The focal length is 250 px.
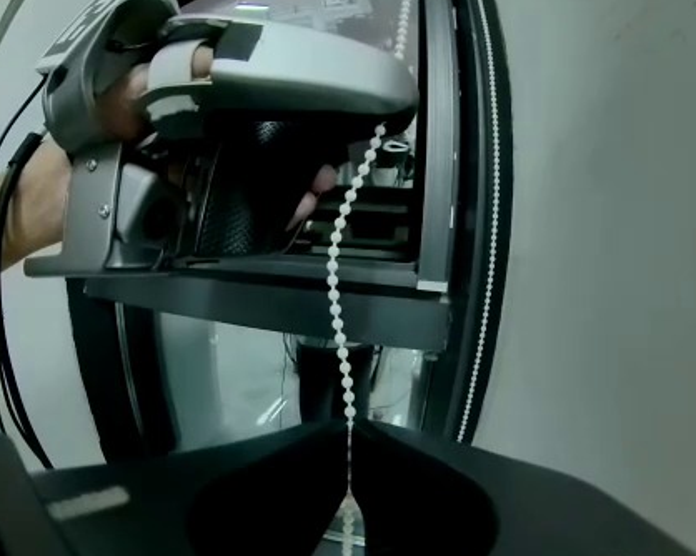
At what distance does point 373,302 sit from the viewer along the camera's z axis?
292 millimetres

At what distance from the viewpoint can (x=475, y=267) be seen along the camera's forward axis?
21.8 cm

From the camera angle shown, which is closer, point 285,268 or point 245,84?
point 245,84

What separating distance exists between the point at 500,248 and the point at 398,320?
0.448 feet

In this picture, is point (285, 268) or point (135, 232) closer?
point (135, 232)

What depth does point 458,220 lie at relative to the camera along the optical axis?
266 mm

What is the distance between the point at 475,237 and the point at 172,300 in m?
0.43

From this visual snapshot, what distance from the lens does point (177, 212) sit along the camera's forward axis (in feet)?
0.37

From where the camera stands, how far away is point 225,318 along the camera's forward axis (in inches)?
13.19

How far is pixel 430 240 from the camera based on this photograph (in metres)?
0.26

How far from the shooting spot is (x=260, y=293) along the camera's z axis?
0.32 m

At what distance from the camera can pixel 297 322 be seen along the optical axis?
312 mm

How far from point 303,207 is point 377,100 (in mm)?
62

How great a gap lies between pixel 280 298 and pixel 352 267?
0.10 m

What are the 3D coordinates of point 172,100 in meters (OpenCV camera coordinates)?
(-0.084, -0.087, 0.095)

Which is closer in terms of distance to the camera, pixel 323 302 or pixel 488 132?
pixel 488 132

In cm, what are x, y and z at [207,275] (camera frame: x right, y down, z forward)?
(-20.2, -0.6, 33.7)

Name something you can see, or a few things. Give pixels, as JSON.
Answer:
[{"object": "bead chain", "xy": [335, 282]}]
